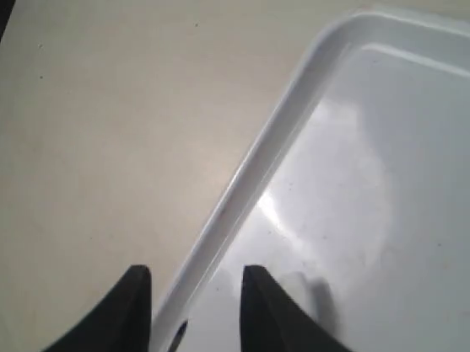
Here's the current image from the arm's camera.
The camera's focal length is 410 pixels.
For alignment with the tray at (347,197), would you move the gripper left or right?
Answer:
Going by the photo, right.
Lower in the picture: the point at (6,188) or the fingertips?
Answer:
In the picture, the fingertips appear lower than the point at (6,188).
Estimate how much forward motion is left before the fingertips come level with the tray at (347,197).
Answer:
85 mm from the fingertips.
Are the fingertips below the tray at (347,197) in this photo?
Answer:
Yes.
